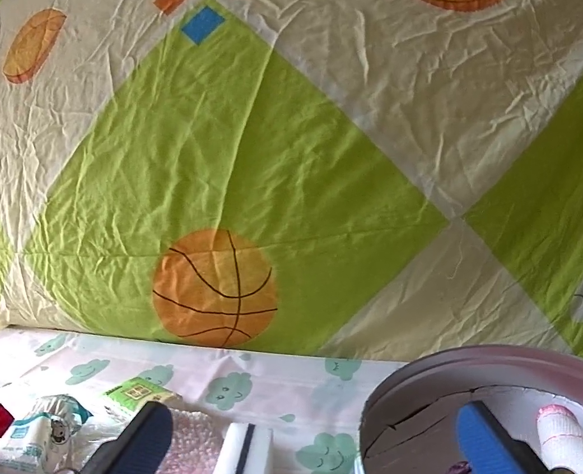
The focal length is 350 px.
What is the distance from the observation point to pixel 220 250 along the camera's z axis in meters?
0.345

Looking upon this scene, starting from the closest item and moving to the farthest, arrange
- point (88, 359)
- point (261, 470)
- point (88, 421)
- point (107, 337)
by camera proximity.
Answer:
point (261, 470), point (88, 421), point (88, 359), point (107, 337)

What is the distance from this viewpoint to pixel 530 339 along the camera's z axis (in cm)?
33.0

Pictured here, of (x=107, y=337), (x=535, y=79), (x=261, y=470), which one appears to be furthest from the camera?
(x=107, y=337)

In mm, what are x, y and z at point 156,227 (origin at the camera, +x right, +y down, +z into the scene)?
(-143, -15, 347)

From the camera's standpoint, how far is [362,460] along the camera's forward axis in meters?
0.137

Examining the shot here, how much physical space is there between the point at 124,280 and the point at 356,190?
277mm

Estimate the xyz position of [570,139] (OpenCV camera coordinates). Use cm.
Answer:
(30.6, -13.1, 28.3)

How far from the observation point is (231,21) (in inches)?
12.04

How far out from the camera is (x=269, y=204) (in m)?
0.328

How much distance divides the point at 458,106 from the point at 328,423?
0.321 m

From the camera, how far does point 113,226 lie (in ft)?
1.168

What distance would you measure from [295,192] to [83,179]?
0.832 feet

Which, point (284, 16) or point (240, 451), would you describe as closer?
point (240, 451)

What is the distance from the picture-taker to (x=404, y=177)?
0.311 meters

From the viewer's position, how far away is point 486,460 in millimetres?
71

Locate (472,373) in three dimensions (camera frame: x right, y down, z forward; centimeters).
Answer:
(16.5, 11.8, 25.9)

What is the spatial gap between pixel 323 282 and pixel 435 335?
0.148 metres

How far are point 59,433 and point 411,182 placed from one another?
0.377m

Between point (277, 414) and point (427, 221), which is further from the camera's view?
point (427, 221)

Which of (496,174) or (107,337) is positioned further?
(107,337)

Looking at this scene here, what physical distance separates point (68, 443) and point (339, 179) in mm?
328

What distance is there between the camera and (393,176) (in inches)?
12.28
